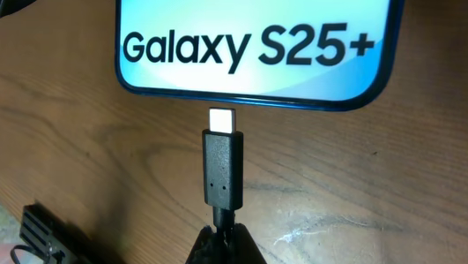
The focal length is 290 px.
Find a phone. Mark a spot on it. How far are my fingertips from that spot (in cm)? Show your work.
Where the fingertips would meet: pixel (215, 250), depth ~ 9.5 cm
Phone: pixel (272, 46), depth ~ 6.9 cm
Forward = object depth - fingertip depth = 6.9 - 9.5 = -2.6 cm
Right of the fingertips ~ 1.4 cm
Down from the fingertips ~ -5.9 cm
Total distance = sqrt(forward**2 + right**2 + down**2) = sqrt((-2.6)**2 + 1.4**2 + (-5.9)**2) = 6.6 cm
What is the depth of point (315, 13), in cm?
6.4
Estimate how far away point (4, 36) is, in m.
0.587
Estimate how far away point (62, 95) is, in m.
0.473
